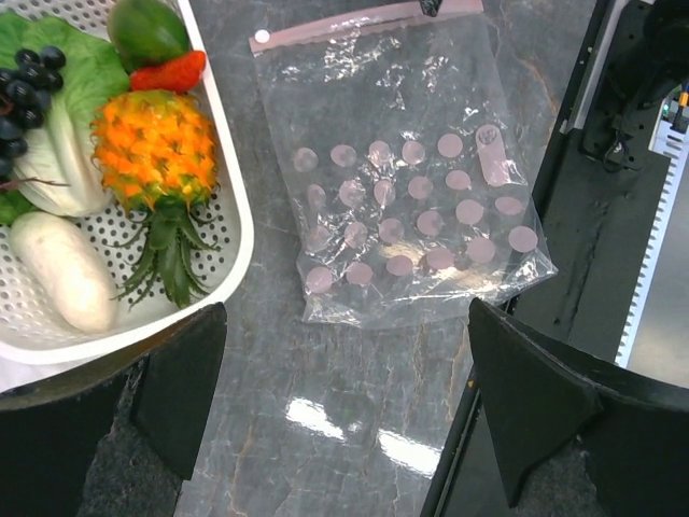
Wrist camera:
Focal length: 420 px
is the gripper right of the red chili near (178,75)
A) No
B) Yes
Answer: B
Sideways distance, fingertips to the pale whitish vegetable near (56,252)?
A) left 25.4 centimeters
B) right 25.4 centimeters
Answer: A
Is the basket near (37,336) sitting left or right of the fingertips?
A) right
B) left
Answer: B
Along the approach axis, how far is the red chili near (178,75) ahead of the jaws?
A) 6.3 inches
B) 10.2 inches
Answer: B
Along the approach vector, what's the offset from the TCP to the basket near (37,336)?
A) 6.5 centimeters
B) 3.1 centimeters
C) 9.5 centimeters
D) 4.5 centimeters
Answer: C
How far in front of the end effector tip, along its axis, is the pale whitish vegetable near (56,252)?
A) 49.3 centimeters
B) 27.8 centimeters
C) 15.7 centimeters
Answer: C
